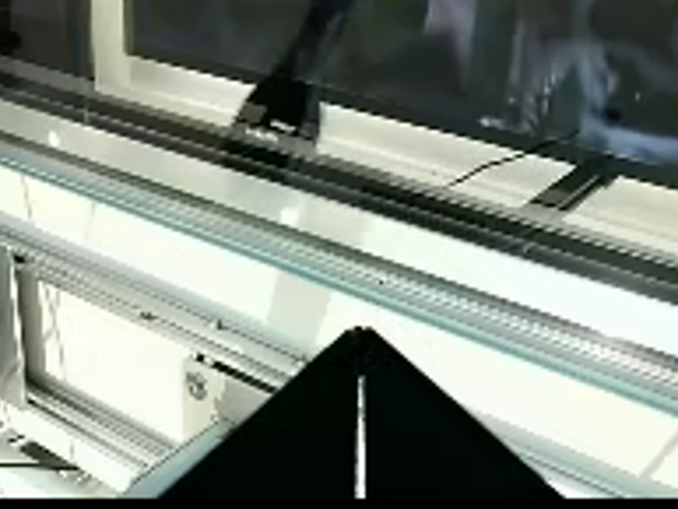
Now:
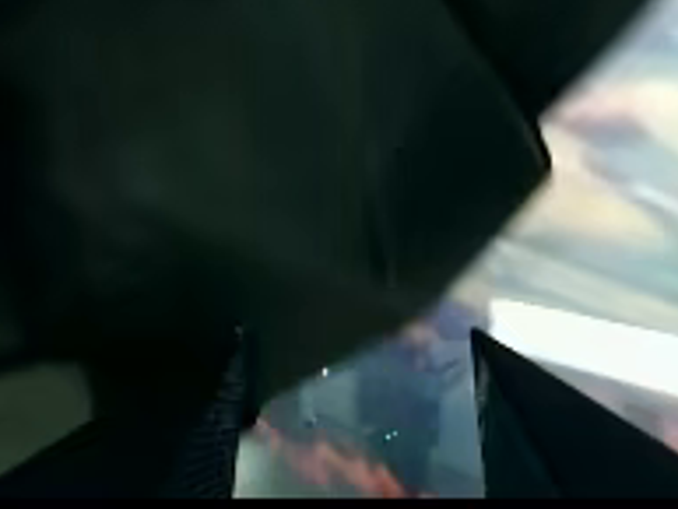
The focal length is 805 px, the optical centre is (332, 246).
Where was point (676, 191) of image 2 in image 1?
out of view
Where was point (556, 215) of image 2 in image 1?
out of view
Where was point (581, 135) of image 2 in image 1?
out of view
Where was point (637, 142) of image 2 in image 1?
out of view
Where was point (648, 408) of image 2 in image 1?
out of view
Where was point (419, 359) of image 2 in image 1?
out of view
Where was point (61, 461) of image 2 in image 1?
on the gripper
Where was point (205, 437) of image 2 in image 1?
on the gripper
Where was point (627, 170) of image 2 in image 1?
out of view
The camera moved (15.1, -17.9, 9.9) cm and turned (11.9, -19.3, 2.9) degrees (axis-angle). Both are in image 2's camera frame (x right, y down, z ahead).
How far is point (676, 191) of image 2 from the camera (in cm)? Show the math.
Same point in image 1: out of view, so can't triangulate
Depth ≈ 17.2 cm
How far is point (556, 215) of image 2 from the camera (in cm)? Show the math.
Same point in image 1: out of view, so can't triangulate
Depth ≈ 19.4 cm
